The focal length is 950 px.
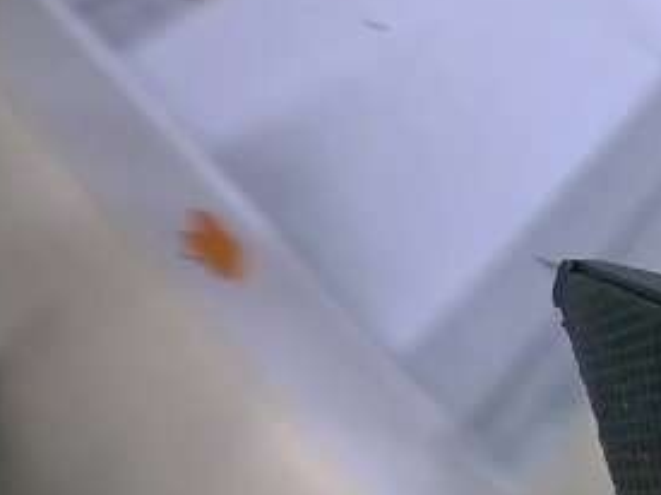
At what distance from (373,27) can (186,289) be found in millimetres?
75

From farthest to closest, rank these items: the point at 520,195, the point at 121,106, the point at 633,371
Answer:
the point at 520,195 > the point at 121,106 > the point at 633,371

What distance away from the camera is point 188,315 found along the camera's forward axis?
142 millimetres

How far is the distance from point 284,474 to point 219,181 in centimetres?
4.3

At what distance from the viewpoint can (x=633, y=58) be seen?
0.757ft

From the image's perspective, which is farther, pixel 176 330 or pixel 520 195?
pixel 520 195

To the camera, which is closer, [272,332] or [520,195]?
[272,332]

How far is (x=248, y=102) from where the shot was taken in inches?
6.53

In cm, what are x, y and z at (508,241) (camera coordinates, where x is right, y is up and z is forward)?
(3.2, 0.1, 18.1)

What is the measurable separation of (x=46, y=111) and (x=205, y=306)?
1.52 inches

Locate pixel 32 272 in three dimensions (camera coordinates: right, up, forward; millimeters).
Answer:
(-42, -4, 131)

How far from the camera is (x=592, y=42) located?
8.89 inches

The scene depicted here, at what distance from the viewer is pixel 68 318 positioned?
13.1 cm

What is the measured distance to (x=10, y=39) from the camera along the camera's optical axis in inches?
5.39

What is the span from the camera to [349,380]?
131 mm

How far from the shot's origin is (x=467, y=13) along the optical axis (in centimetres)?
20.8

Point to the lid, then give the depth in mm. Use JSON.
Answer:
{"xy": [453, 109], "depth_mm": 192}
